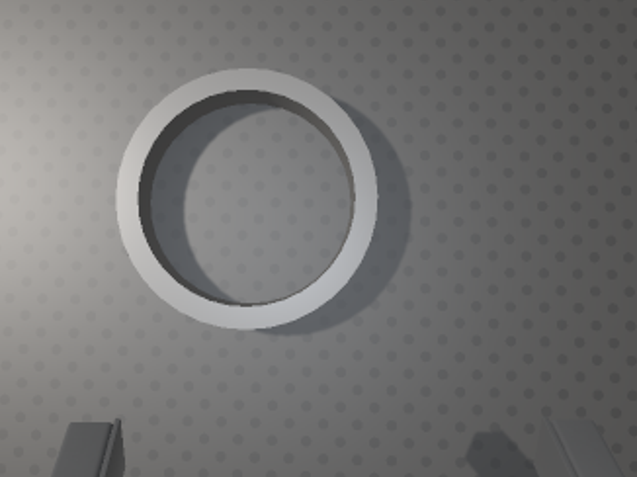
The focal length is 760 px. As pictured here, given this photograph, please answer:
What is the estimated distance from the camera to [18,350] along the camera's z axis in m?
0.284

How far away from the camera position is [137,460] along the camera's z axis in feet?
0.931

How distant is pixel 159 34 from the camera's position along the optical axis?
0.289 meters

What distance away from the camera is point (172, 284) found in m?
0.262

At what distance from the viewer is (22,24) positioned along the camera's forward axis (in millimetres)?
288

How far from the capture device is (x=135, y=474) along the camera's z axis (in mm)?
284

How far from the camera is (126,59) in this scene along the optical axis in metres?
0.288

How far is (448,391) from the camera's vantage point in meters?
0.288
